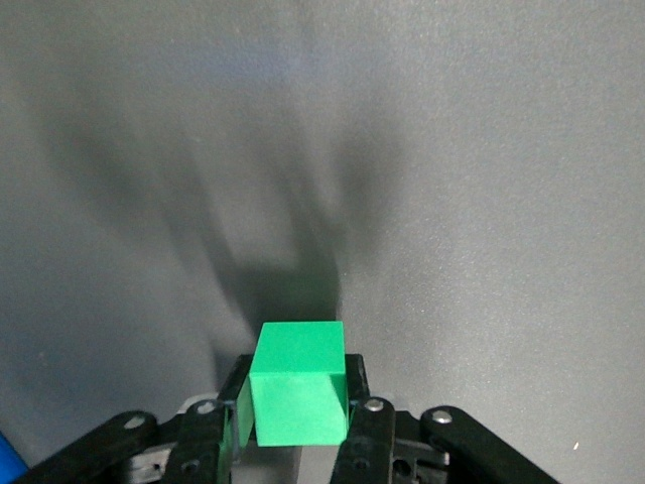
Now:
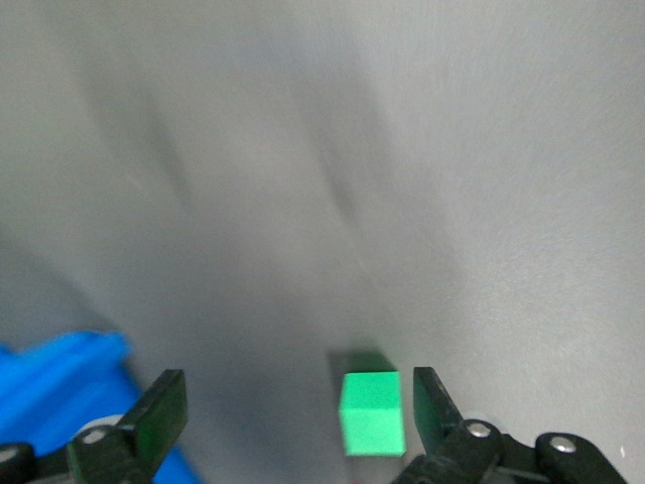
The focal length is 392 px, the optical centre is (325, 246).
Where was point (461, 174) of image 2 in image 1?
[447, 27]
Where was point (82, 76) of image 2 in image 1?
out of view
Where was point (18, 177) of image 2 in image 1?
out of view
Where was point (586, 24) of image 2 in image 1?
out of view
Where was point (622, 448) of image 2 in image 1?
[575, 438]
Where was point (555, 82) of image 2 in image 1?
out of view
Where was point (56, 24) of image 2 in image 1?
out of view
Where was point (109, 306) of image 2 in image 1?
out of view
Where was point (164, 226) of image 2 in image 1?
out of view
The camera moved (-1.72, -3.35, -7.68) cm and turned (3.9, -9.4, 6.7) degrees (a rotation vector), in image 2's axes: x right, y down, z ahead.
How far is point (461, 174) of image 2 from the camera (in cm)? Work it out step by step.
Match in image 1: (447, 27)
Lens distortion: small
Corrected for the turn = (447, 27) rotated by (-3.9, 9.4, -6.7) degrees = (489, 32)
Disparity in y = 32 - 174 = -142 px
Pixels from centre = 32 - 246 = -214 px
Depth = (focal length * move down - pixels from centre * move ahead) / disparity = (392 * (-3.35) - (-214) * (-7.68)) / (-142) = (-1313.2 - 1643.52) / (-142) = -2956.72 / (-142) = 20.8 cm
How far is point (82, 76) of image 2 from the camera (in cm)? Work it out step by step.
Match in image 1: out of view, so can't triangulate
Depth by eye ~ 22.5 cm
